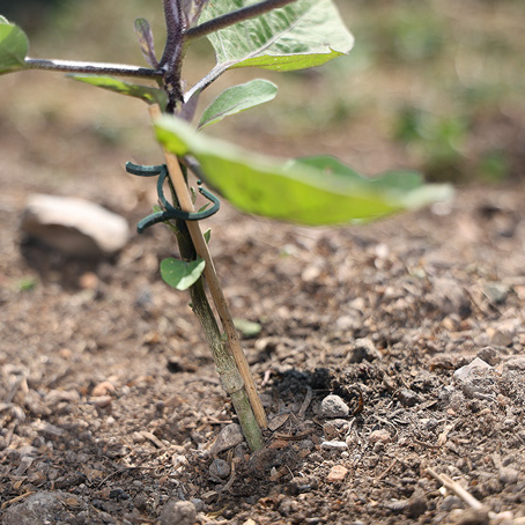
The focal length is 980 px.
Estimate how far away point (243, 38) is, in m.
0.37
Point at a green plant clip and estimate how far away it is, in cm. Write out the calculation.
Pixel: (164, 202)
Opposite edges: (125, 169), (207, 217)
Span in pixels = √((207 - 125)² + (217 - 169)²) = 95 px
Real span ≈ 3.5 cm
Distance = focal length · real span / span in pixels = 980 · 3.5 / 95 = 36.1 cm
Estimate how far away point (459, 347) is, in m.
0.42
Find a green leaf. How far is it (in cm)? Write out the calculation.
Pixel: (296, 182)
Opposite edges: (157, 138), (446, 198)
Span in pixels = √((446 - 157)² + (198 - 138)²) = 295 px
Real span ≈ 8.3 cm
Distance = focal length · real span / span in pixels = 980 · 8.3 / 295 = 27.6 cm
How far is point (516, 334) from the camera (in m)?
0.42
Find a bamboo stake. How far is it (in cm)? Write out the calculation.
Pixel: (212, 279)
Opposite edges: (152, 105), (265, 427)
Span in pixels = √((265 - 152)² + (427 - 105)²) = 341 px
Real span ≈ 12.4 cm
Distance = focal length · real span / span in pixels = 980 · 12.4 / 341 = 35.6 cm
